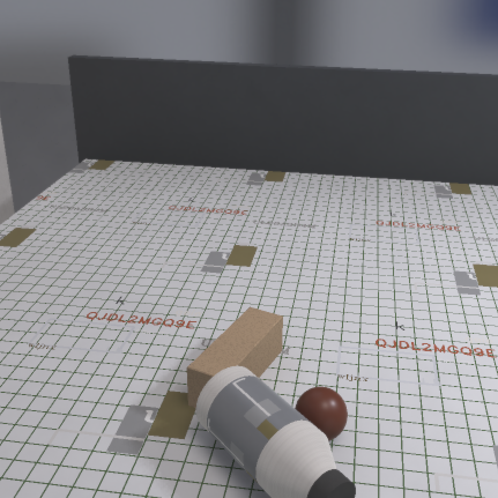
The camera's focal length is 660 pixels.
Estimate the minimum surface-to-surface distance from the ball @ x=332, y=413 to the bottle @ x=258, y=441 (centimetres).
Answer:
about 0.5 cm
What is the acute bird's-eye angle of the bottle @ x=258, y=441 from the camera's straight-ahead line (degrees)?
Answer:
about 36°
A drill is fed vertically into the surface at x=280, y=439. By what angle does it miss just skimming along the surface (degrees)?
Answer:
about 64°
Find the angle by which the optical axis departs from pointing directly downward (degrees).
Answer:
about 64°
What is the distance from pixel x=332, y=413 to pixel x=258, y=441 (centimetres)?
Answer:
about 6.9 cm
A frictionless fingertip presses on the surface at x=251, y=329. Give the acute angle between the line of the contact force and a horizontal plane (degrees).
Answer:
about 90°
